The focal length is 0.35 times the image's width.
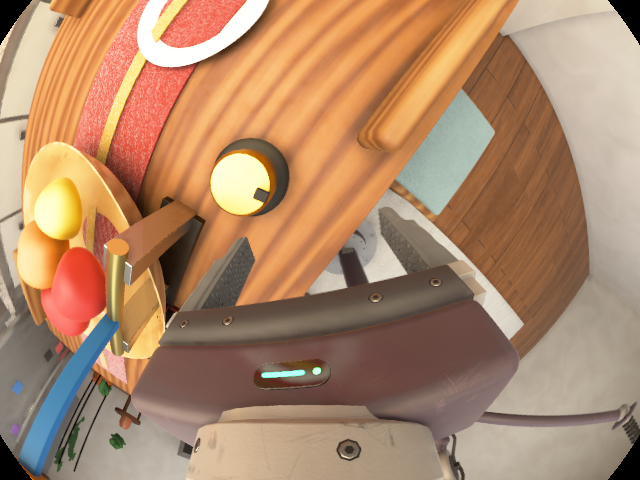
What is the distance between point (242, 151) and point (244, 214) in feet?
0.285

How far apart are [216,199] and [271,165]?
0.297 feet

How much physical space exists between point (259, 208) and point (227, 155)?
0.085 meters

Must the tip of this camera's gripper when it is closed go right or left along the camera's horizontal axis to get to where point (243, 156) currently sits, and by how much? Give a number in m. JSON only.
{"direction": "left", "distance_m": 0.094}

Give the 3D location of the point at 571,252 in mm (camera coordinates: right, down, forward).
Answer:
(3030, 151, 1488)

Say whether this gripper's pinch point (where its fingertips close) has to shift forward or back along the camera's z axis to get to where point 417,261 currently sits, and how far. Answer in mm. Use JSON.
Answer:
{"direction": "back", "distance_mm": 79}

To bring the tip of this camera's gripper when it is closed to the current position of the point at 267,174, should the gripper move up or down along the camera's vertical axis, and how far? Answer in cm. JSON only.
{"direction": "up", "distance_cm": 8.1}

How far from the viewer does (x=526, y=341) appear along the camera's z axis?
82.77 inches

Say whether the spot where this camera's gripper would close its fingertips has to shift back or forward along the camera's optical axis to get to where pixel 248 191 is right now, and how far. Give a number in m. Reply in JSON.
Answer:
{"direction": "forward", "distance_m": 0.102}

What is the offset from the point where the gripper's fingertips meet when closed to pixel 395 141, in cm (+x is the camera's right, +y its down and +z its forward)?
(8.8, -10.4, 3.7)

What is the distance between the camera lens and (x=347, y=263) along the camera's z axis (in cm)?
100.2

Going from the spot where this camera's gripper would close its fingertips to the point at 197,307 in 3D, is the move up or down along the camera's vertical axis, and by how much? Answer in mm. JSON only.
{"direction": "down", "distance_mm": 38}

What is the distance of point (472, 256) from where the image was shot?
135.3 cm

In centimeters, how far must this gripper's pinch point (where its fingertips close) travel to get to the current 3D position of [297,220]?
19.9

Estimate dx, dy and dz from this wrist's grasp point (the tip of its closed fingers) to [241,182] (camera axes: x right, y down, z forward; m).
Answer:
(-0.099, -0.073, 0.096)

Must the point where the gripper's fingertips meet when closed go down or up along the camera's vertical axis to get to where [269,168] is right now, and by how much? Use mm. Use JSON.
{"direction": "up", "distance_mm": 90}

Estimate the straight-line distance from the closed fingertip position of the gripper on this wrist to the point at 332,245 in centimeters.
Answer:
22.0

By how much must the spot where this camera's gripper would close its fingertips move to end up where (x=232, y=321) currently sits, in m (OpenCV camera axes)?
(-0.025, 0.032, -0.116)

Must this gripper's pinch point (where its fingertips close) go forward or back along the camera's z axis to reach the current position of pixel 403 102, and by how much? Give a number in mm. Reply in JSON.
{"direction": "forward", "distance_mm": 24}

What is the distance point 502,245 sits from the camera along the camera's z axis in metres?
1.338
